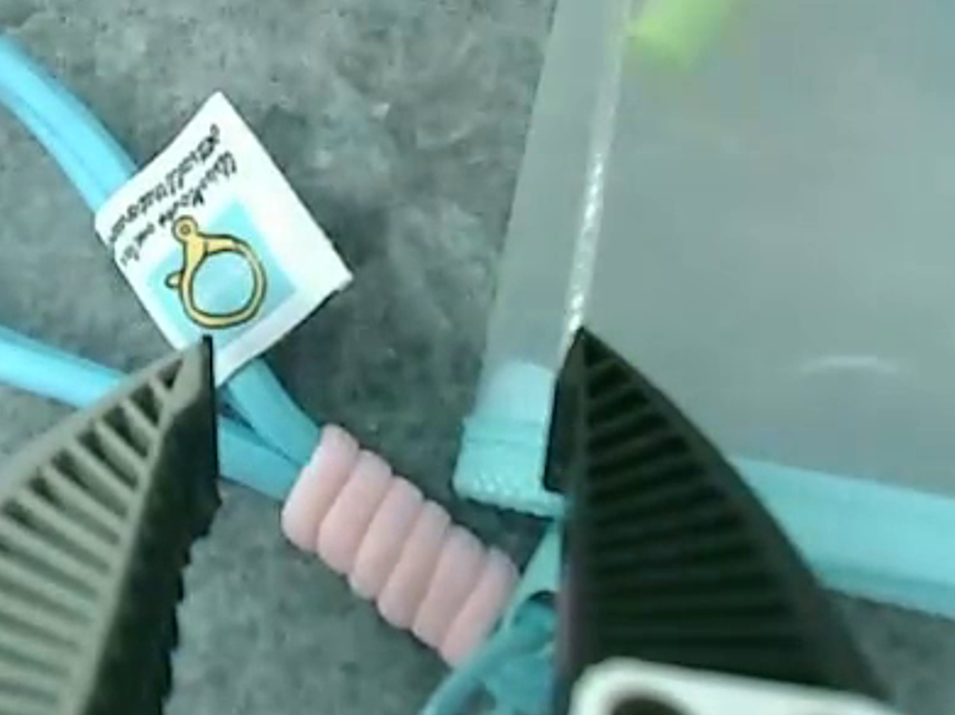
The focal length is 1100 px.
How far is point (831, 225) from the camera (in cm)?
15.5
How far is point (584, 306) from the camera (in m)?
0.155
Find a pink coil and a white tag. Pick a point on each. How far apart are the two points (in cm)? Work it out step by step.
Pink coil: at (435, 584), depth: about 13.9 cm
White tag: at (213, 237), depth: about 15.3 cm
Offset in the image plane: about 5.3 cm
Depth offset = 15.3 - 13.9 = 1.4 cm
Straight-line distance = sqrt(offset in the image plane^2 + depth offset^2) = sqrt(5.3^2 + 1.4^2) = 5.5 cm
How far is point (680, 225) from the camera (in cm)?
15.7
